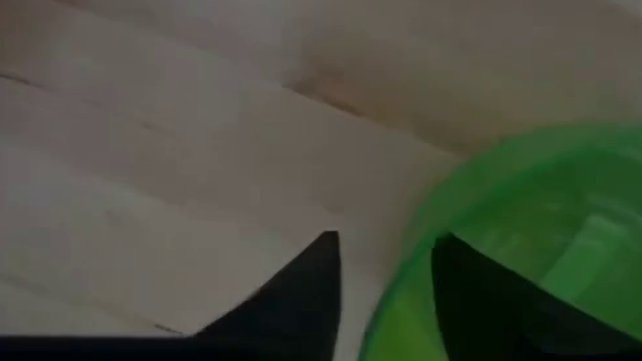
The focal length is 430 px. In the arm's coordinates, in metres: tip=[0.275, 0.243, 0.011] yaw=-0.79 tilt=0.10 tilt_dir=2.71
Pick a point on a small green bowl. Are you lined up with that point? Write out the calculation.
Small green bowl: pixel (569, 260)
Going straight down, the gripper lands at: (388, 215)
Gap right in the picture ≈ 0.052 m
Gap up in the picture ≈ -0.011 m
Picture right, in the arm's axes = (cos(yaw), sin(yaw)) = (cos(-0.79), sin(-0.79)) = (0.704, -0.710)
Picture up, in the arm's axes = (-sin(yaw), cos(yaw)) = (0.710, 0.704)
Move = gap right × picture right + gap up × picture up = 0.052 × (0.704, -0.710) + (-0.011) × (0.710, 0.704) = (0.029, -0.045) m
New position = tip + move = (0.275, 0.243) + (0.029, -0.045) = (0.304, 0.198) m
Distance to move = √(0.029² + (-0.045)²) = 0.054 m
Lined up (within 0.02 m)? 0.054 ≥ 0.02, so no
